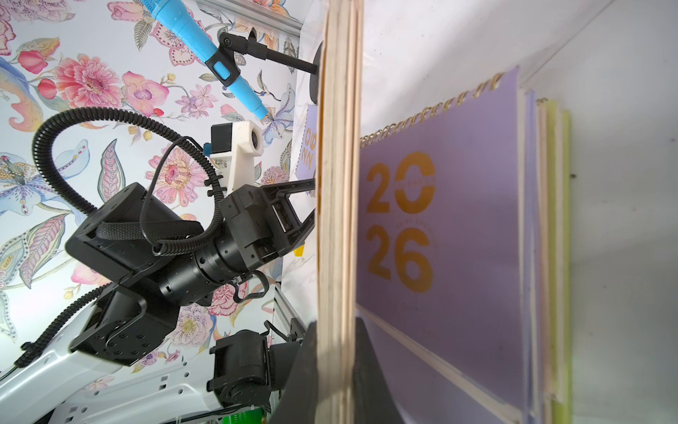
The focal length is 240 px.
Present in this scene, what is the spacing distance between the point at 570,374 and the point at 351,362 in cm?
12.3

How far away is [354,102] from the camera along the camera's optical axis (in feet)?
0.24

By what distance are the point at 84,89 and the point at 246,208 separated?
0.66 metres

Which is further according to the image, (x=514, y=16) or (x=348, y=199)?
(x=514, y=16)

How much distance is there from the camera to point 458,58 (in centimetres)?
19.1

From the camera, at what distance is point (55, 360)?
22.0 cm

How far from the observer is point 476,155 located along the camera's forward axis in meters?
0.11

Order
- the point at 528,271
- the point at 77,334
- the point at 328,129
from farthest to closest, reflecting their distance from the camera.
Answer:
the point at 77,334 → the point at 528,271 → the point at 328,129

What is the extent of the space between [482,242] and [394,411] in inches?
3.26

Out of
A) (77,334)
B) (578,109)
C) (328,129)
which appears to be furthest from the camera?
(77,334)

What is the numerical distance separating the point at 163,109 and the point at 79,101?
164mm

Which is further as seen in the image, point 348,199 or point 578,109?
point 578,109

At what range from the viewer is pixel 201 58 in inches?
15.39

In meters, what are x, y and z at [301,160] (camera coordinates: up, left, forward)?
(0.088, 0.067, 0.522)

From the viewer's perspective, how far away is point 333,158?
71 millimetres

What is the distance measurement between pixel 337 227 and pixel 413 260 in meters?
0.09

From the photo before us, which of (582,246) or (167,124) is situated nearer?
(582,246)

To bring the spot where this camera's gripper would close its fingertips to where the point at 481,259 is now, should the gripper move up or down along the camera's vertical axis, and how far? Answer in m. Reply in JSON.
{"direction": "up", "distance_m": 0.026}

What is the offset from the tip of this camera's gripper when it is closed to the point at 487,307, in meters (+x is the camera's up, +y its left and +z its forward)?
(0.006, -0.071, 0.013)

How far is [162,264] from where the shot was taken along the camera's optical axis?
214mm

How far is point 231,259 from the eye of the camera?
0.22 meters

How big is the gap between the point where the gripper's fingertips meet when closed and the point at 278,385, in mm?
362

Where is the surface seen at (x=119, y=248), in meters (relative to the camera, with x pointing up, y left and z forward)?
(-0.034, 0.171, 0.191)

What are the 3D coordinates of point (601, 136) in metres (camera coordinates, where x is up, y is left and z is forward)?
(0.030, -0.130, 0.113)

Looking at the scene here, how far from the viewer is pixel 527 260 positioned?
4.00 inches

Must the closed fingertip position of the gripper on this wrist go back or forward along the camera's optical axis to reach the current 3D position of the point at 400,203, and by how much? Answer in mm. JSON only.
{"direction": "forward", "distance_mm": 64}

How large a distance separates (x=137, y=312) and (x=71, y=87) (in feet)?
2.07
